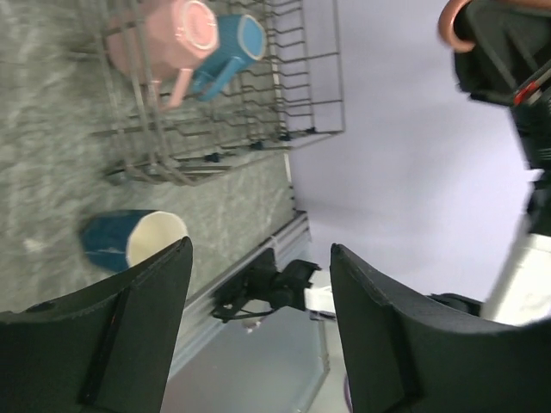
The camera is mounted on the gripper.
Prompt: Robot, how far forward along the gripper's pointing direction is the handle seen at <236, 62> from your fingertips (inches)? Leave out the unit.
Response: 13.4

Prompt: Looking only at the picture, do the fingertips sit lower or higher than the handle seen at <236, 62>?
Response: lower

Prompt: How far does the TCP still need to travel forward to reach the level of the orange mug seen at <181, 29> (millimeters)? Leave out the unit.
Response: 265

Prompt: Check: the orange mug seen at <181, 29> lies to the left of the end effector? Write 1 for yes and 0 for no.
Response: 1

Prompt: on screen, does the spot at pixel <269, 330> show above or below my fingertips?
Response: below

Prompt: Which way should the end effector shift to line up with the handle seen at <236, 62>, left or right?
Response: left

